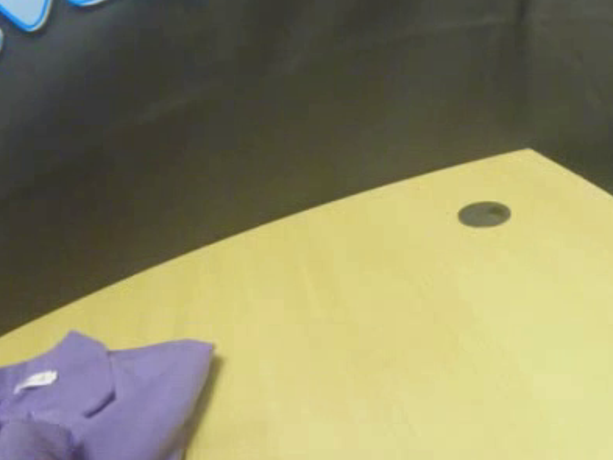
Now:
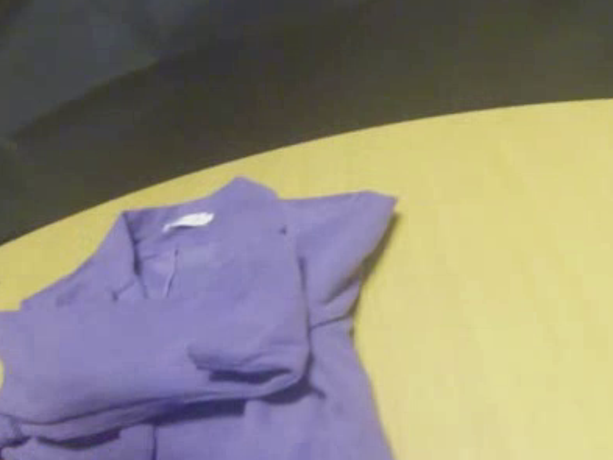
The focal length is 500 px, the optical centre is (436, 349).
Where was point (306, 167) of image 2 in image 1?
[144, 302]
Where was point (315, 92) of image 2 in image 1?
[141, 214]
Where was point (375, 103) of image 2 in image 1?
[202, 216]
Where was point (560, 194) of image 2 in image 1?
[387, 301]
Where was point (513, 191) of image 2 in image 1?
[338, 305]
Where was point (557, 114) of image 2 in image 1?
[391, 196]
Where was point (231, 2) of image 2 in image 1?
[43, 131]
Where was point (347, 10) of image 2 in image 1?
[154, 122]
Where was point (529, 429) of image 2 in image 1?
out of view
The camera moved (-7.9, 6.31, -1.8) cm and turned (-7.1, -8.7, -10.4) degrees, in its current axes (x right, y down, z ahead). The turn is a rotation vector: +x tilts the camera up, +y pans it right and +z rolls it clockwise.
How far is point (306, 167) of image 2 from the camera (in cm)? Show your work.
In image 1: (144, 302)
Lens distortion: too large to triangulate
Estimated depth ~ 54.1 cm
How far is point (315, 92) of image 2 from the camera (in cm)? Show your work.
In image 1: (141, 214)
Lens distortion: too large to triangulate
Estimated depth ~ 53.3 cm
